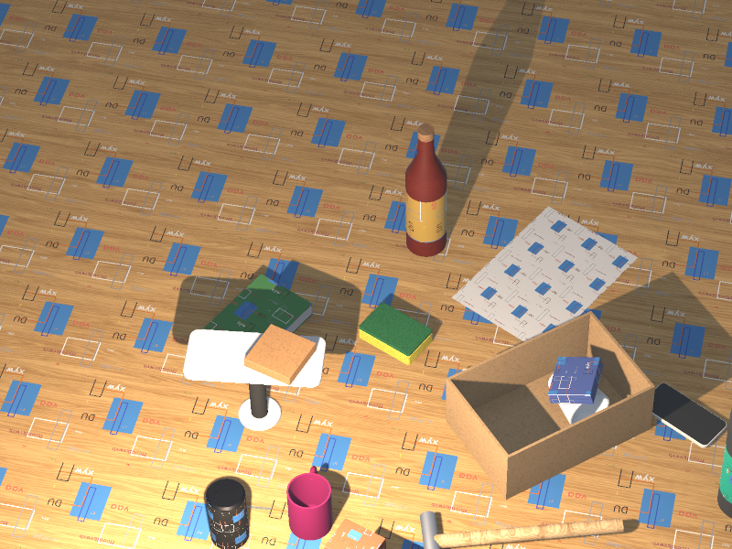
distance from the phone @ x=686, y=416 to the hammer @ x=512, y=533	1.3 feet.
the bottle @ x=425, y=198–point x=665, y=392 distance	1.8 feet.
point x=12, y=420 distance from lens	13.8 feet.
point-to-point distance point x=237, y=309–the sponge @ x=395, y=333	1.0 feet.
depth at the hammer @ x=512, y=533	13.1 feet.
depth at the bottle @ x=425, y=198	14.2 feet.
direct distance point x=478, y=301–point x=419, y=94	1.8 feet.
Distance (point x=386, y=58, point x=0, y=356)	3.4 feet.
